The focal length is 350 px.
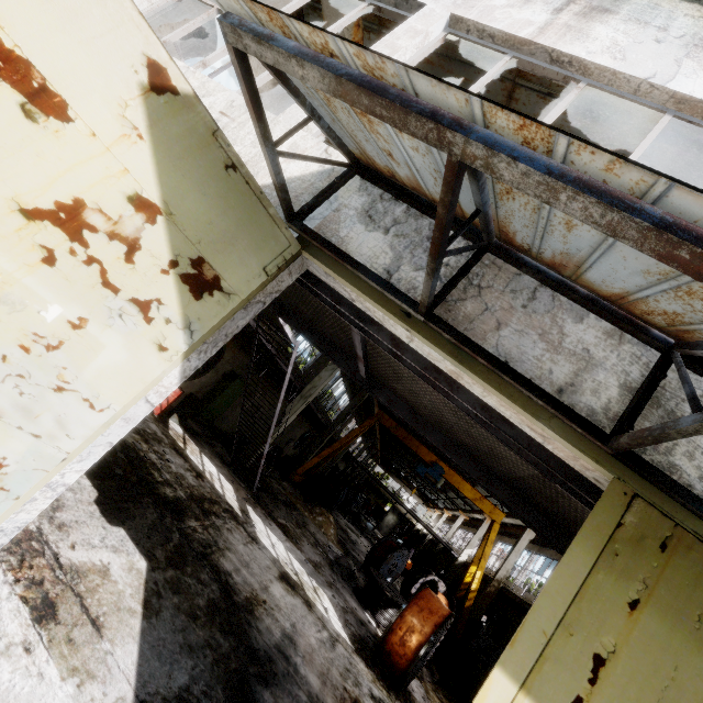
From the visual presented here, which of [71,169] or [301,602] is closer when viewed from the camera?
[71,169]

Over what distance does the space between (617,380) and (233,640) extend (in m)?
5.88

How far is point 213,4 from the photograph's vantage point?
17.1 ft

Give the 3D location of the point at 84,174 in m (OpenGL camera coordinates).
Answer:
(-1.62, 1.07, -2.12)

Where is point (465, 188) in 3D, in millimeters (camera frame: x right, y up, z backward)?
(694, 996, -2146)

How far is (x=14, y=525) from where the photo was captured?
254 centimetres

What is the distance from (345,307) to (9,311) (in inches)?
91.8

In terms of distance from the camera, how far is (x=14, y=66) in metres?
1.86

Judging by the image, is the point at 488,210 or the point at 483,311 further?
the point at 483,311

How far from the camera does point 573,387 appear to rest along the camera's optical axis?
2412mm

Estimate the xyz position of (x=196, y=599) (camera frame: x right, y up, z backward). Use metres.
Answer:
(-2.26, -3.61, -5.12)

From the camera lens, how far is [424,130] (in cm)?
143

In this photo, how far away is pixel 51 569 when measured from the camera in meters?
3.66

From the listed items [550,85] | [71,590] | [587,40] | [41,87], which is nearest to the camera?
[41,87]

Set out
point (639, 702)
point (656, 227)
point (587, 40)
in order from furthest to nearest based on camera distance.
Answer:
point (587, 40) > point (639, 702) > point (656, 227)

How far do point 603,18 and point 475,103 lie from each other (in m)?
4.80

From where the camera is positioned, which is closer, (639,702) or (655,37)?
(639,702)

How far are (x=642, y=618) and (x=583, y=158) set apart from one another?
2.33 metres

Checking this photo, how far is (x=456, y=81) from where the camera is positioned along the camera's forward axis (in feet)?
22.8

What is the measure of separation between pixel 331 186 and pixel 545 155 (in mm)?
2323

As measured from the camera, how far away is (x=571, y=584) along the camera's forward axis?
197 centimetres

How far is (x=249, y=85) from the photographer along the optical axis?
2090 mm

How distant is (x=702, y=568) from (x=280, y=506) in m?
13.8
